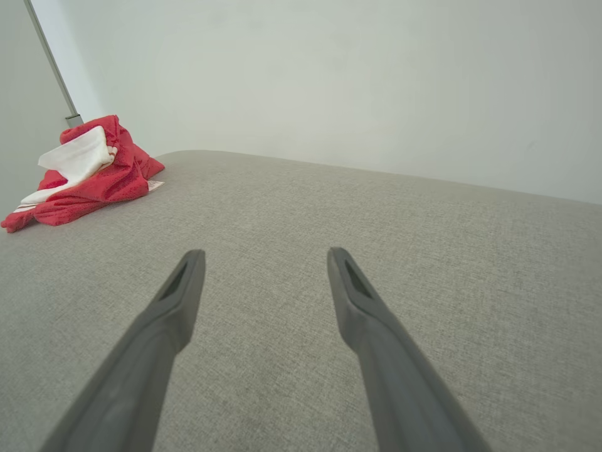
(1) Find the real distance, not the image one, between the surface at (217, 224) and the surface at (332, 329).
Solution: 16.3 cm
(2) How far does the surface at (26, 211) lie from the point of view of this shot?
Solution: 34.9 cm
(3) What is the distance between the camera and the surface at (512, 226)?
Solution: 25.5 cm
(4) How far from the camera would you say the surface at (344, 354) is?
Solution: 16.4 cm
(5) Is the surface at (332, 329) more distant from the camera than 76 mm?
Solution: yes
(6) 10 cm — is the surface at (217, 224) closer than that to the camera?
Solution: no
